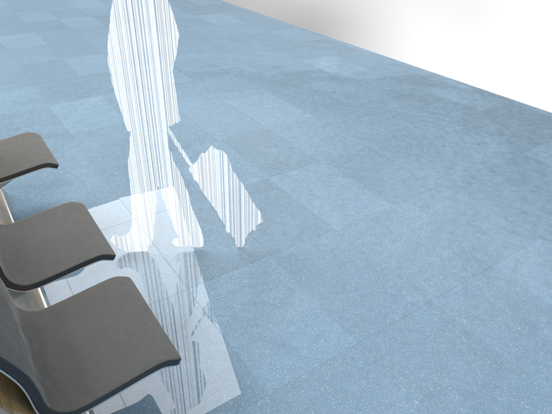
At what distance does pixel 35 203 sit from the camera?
306 centimetres

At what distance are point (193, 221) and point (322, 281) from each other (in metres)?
0.77

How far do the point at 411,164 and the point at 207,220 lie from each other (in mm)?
1671

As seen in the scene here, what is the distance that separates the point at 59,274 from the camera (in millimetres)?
1925

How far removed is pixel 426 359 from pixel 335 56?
4.75 metres

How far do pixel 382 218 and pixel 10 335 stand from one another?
2.22m

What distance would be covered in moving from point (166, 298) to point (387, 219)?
4.75ft

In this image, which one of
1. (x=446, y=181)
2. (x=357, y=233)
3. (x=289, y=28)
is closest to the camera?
(x=357, y=233)

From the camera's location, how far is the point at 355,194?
10.7 ft

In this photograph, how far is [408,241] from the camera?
111 inches

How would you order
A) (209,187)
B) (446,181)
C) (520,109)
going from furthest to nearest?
(520,109) > (446,181) > (209,187)

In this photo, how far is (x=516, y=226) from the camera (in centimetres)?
298

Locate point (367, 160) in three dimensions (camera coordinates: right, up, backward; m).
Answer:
(0.71, 0.36, -3.69)

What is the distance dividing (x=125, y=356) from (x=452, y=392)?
1.30 meters

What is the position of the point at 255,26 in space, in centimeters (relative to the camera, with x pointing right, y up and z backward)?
(-31, 280, -740)

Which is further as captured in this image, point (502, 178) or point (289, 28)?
point (289, 28)

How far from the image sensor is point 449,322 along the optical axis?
7.49 feet

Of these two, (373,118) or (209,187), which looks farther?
(373,118)

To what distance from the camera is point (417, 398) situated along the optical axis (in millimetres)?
1932

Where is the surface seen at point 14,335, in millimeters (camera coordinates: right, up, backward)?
(-754, -369, -1376)

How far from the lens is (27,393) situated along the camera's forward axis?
1.30 meters

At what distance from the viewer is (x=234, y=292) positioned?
95.1 inches

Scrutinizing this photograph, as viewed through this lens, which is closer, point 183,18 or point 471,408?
point 471,408
